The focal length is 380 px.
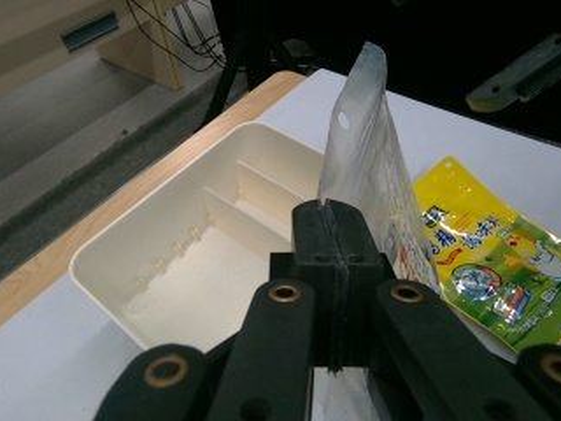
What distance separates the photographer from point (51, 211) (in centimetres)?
128.6

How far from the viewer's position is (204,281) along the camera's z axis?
384 millimetres

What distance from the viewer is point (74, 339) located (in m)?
0.36

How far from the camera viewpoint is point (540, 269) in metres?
0.35

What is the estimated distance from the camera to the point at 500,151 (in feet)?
1.57

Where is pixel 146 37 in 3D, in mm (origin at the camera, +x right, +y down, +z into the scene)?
(-549, -709, 1549)

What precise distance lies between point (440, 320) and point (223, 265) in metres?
0.34

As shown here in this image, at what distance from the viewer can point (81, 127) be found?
1.56 m

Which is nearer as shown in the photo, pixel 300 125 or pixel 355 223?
pixel 355 223

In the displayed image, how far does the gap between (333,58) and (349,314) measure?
147.4 cm

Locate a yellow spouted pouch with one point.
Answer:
(507,264)

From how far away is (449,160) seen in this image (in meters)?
0.43

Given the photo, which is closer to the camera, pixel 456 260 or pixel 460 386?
pixel 460 386

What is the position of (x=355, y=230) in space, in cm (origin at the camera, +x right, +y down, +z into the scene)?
(1.9, 0.5, 9.6)

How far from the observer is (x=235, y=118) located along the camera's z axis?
589mm

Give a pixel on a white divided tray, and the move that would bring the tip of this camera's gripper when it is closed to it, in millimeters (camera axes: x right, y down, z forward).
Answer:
[176,255], offset (-121, 40, 287)

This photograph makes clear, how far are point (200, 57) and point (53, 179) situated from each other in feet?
2.92

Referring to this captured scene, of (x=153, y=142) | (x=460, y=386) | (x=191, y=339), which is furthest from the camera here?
(x=153, y=142)

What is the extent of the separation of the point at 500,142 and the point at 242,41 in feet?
3.69
